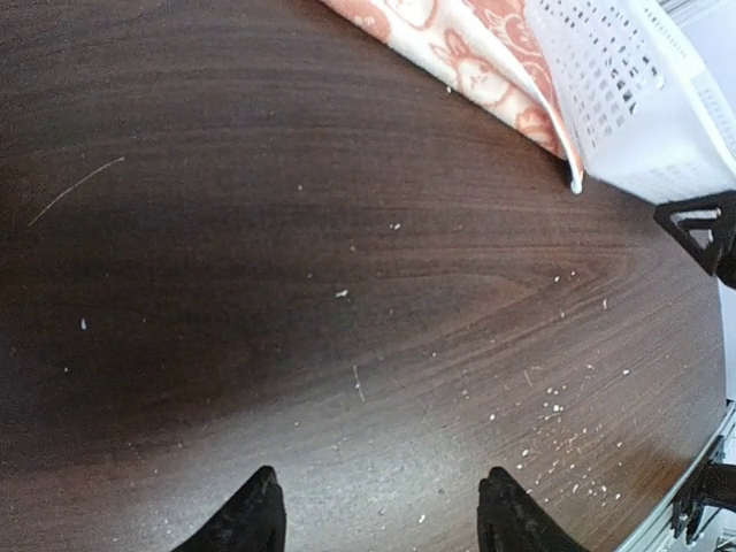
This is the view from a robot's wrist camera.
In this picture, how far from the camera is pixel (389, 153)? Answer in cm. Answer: 20.8 centimetres.
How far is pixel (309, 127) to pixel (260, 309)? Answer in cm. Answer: 9.8 centimetres.
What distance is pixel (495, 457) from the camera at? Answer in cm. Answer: 21.4 centimetres.
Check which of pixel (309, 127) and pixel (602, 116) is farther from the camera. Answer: Pixel (602, 116).
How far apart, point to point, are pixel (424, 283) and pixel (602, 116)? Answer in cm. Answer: 19.2 centimetres.
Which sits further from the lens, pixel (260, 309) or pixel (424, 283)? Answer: Pixel (424, 283).
